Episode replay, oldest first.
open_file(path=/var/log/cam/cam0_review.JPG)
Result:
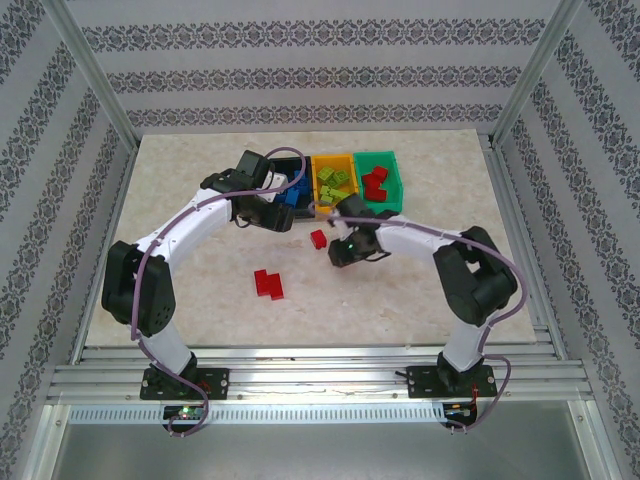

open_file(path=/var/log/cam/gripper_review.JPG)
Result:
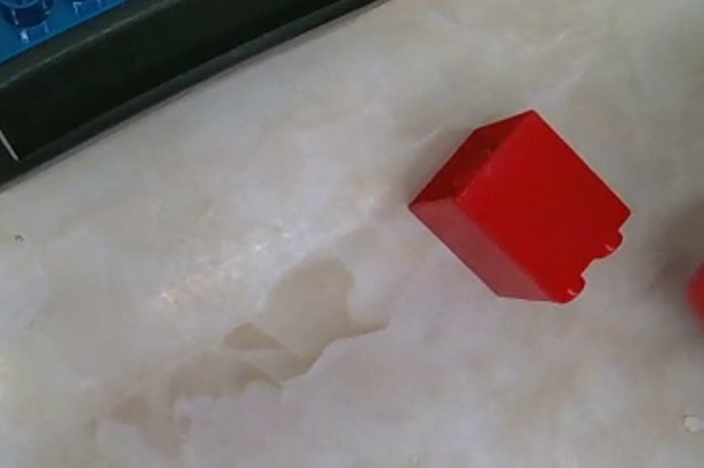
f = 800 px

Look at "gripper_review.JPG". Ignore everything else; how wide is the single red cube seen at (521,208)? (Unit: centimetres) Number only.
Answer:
4.7
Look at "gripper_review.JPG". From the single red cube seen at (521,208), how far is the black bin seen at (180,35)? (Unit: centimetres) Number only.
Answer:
9.4
